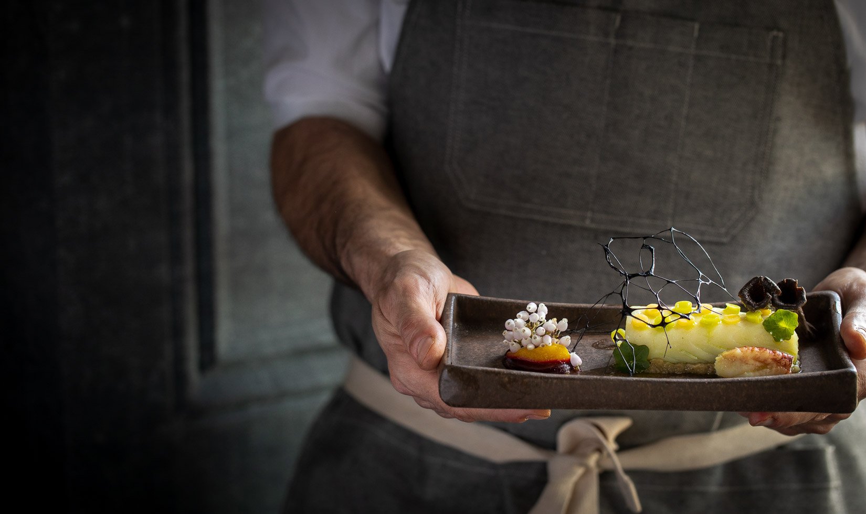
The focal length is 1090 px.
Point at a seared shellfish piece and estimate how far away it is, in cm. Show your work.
Position in the image: (752, 362)
Endpoints: (715, 363), (793, 361)
Span in pixels = sqrt((793 - 715)^2 + (363 - 361)^2) = 78 px
Actual span ≈ 4.9 cm
Depth = focal length * actual span / span in pixels = 1090 * 4.9 / 78 = 68.5 cm
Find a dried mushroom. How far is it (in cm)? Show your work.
Position in the image: (776, 297)
Endpoints: (743, 286), (812, 327)
Span in pixels = sqrt((812 - 743)^2 + (327 - 286)^2) = 80 px
Actual span ≈ 5.3 cm
Depth = focal length * actual span / span in pixels = 1090 * 5.3 / 80 = 72.2 cm
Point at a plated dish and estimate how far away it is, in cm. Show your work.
Position in the image: (643, 388)
Endpoints: (446, 357), (855, 378)
Span in pixels = sqrt((855 - 446)^2 + (378 - 357)^2) = 410 px
Actual span ≈ 24.5 cm
Depth = focal length * actual span / span in pixels = 1090 * 24.5 / 410 = 65.1 cm
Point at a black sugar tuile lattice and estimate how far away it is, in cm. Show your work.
Position in the image: (650, 287)
Endpoints: (573, 343), (703, 247)
Span in pixels = sqrt((703 - 573)^2 + (343 - 247)^2) = 162 px
Actual span ≈ 12.2 cm
Depth = focal length * actual span / span in pixels = 1090 * 12.2 / 162 = 82.1 cm
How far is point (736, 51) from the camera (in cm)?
86.8
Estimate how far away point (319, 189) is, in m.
0.960
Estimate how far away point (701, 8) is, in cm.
86.0
